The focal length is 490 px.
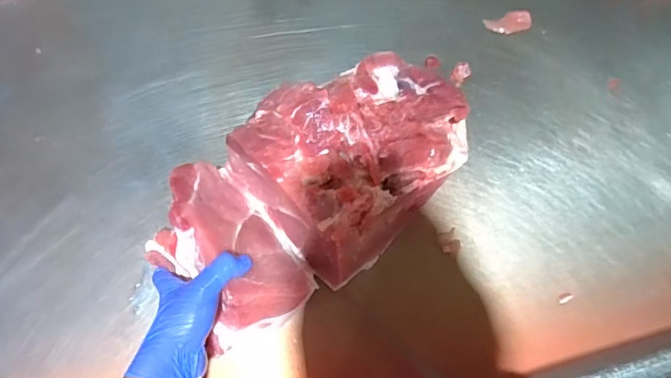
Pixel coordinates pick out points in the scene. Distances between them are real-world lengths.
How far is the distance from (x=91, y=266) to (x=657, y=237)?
2.154ft

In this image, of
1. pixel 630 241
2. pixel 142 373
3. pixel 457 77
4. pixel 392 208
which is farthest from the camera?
pixel 457 77

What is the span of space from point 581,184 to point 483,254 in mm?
154

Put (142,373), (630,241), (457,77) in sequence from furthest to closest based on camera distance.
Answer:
1. (457,77)
2. (630,241)
3. (142,373)

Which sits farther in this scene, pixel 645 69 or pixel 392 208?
pixel 645 69

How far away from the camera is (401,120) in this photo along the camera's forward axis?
0.50 m

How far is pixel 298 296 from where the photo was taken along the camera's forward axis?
481mm

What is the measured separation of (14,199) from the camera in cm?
57.7

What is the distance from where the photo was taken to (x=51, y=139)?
611 millimetres

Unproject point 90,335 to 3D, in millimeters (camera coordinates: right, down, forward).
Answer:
(-267, 160, 533)

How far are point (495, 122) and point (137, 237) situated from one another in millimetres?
460

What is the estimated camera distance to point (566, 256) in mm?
563

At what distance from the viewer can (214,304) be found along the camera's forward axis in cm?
43.8

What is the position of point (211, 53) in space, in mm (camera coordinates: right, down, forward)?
(-170, -186, 669)

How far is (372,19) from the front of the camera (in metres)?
0.69

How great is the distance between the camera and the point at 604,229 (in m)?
0.58

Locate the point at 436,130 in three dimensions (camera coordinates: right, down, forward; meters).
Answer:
(0.110, -0.064, 0.529)

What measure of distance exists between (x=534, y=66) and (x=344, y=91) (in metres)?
0.31

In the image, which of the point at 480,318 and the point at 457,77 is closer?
the point at 480,318

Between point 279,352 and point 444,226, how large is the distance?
237 millimetres

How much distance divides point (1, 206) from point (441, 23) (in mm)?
607

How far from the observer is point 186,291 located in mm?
439
